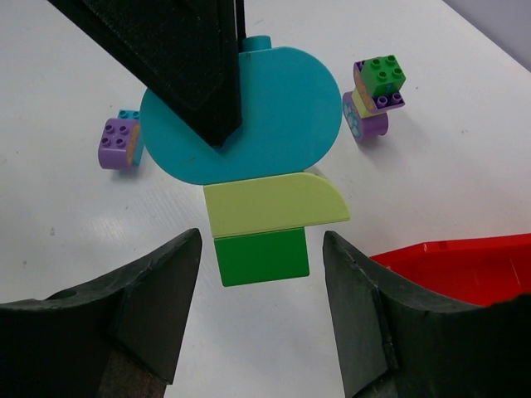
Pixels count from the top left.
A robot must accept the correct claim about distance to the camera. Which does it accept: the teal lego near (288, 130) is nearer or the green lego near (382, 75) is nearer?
the teal lego is nearer
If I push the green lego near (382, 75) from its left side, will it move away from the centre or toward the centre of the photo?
away from the centre
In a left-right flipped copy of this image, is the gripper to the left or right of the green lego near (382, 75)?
right
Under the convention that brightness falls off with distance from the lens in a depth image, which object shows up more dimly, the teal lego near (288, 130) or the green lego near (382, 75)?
the green lego
